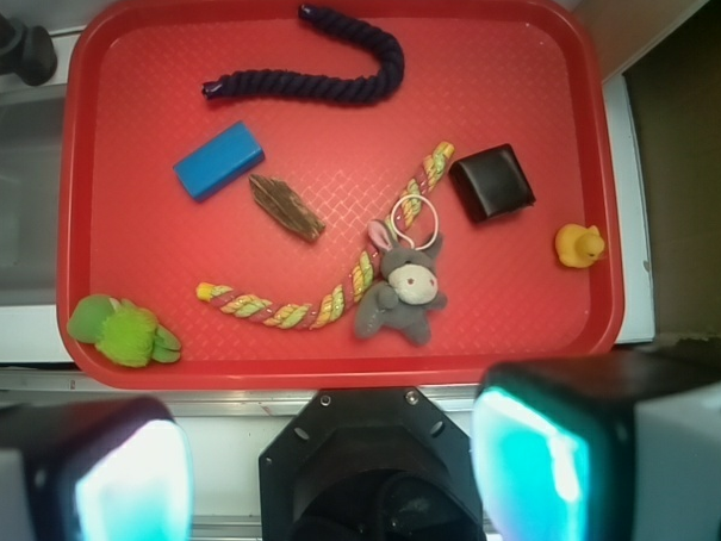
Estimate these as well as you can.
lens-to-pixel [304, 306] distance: 27.4 centimeters.
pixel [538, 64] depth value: 31.7 centimeters.
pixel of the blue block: [217, 159]
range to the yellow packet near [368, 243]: Not in view.
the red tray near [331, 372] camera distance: 27.1 centimeters.
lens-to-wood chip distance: 27.6 centimeters.
